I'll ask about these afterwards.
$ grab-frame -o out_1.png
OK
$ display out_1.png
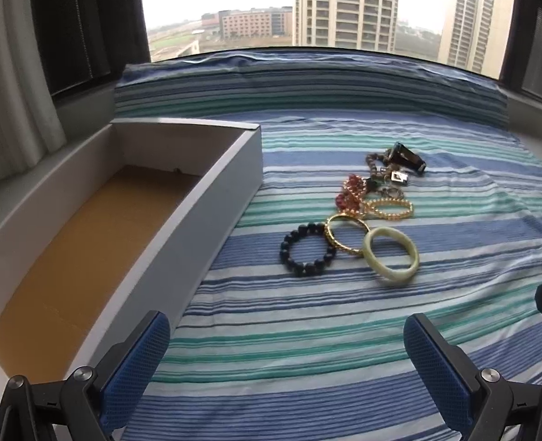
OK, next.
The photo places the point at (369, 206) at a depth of 15.3 inches.
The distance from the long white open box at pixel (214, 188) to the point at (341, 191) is 8.3 inches.
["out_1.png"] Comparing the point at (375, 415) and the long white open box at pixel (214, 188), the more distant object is the long white open box at pixel (214, 188).
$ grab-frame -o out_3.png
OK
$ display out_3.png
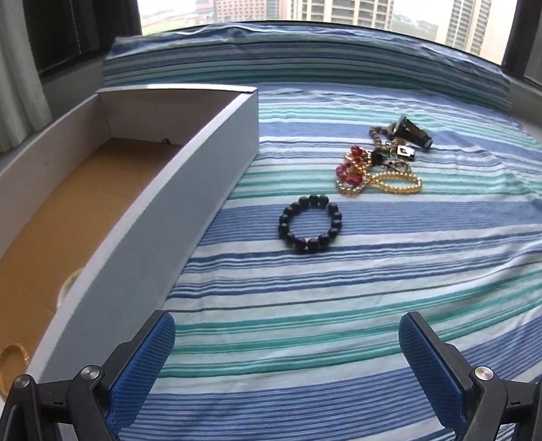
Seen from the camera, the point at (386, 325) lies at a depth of 8.9 inches.
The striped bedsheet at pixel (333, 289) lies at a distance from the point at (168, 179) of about 7.0 inches.
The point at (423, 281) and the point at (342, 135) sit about 10.9 inches from each other.
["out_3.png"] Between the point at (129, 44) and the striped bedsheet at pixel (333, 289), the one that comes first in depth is the striped bedsheet at pixel (333, 289).
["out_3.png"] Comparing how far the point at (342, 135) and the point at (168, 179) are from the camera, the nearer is the point at (168, 179).
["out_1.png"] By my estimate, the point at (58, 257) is 13.7 inches from the camera.
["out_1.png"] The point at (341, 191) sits 16.8 inches from the camera.
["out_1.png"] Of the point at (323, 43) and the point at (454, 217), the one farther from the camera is the point at (323, 43).
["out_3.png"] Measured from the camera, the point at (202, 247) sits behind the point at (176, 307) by 1.9 inches.
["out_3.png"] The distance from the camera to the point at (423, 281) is 10.1 inches.
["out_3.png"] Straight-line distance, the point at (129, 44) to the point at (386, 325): 31.7 inches.
